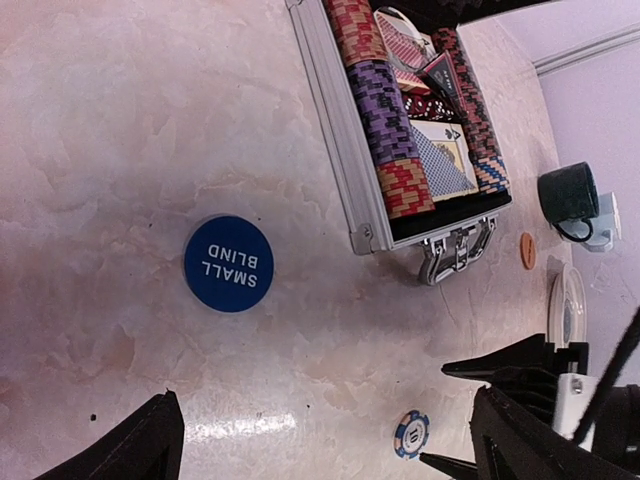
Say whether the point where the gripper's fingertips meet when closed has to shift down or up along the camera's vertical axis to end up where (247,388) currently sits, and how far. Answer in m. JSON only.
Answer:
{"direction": "down", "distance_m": 0.027}

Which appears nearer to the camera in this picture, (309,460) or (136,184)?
(136,184)

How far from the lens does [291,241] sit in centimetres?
20.2

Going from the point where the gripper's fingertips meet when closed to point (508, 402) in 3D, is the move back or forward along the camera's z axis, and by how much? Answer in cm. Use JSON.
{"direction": "back", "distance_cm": 1.7}

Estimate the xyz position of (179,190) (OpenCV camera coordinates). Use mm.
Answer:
(-71, -25, 166)

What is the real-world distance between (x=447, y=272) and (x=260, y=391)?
17.4 cm

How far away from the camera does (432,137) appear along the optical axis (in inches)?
10.24

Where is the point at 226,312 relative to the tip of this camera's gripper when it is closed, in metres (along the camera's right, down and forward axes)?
(-0.049, -0.014, 0.078)

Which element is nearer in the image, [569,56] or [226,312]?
[226,312]

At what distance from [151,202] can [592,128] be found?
85.6 centimetres

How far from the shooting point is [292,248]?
0.201m

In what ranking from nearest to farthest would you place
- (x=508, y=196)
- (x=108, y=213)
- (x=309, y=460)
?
1. (x=108, y=213)
2. (x=309, y=460)
3. (x=508, y=196)

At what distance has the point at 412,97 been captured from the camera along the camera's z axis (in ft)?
0.864

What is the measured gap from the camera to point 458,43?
0.962 ft

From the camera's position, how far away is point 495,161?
0.962ft

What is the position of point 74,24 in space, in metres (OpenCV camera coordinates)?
(-0.135, -0.118, 0.135)

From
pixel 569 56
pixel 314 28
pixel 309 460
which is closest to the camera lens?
pixel 309 460

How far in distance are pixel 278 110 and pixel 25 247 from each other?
16.1 cm

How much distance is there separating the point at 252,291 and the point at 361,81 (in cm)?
14.4

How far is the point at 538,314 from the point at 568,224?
169mm

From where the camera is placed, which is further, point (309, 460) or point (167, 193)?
point (309, 460)

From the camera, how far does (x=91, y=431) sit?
0.398ft

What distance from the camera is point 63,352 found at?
0.399 feet

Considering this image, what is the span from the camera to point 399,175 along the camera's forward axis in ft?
0.677

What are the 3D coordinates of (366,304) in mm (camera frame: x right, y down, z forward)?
(30, 42, 229)

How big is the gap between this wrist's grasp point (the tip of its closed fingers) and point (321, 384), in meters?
0.111

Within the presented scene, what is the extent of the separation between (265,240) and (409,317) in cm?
12.9
